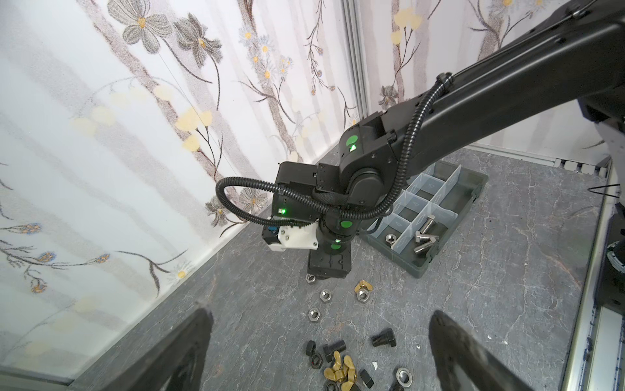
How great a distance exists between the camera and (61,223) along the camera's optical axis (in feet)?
1.422

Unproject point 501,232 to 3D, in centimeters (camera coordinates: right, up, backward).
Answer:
(39.0, -7.8, -46.4)

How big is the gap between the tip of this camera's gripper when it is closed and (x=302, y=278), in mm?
435

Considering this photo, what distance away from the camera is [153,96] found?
47.1 centimetres

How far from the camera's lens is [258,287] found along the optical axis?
51.9 cm

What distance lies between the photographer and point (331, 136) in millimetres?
875

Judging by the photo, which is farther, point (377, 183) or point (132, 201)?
point (132, 201)

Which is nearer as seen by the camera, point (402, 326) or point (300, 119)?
point (402, 326)

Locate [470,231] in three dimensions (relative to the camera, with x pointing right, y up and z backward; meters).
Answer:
(0.335, -0.080, -0.480)

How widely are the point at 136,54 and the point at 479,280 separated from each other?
2.587 ft

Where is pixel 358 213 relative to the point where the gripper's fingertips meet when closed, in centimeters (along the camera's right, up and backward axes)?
(4.4, 3.0, -14.0)

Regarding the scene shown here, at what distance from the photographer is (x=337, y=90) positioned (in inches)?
32.59

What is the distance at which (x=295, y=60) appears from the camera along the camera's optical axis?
671 mm

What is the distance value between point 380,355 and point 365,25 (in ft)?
2.864

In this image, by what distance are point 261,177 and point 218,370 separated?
1.547ft

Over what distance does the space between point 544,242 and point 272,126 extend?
70.3 cm

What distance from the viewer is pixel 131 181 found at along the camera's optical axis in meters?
0.489

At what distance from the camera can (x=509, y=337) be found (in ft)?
1.145

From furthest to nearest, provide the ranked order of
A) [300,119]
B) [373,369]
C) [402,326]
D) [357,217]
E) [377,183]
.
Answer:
[300,119] → [402,326] → [373,369] → [357,217] → [377,183]

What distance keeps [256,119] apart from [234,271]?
0.405 meters

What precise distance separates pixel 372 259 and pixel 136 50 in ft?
2.085

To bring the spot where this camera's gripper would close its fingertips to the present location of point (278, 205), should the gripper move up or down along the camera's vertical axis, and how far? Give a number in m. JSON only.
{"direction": "up", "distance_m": 0.037}

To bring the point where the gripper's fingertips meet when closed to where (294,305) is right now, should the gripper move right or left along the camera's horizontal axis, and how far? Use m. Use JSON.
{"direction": "left", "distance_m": 0.051}

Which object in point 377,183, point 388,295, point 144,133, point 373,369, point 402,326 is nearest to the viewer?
point 377,183

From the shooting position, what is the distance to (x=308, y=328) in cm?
43.3

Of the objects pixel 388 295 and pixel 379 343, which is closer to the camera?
pixel 379 343

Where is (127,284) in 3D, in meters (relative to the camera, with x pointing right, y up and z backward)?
(-0.477, -0.213, -0.541)
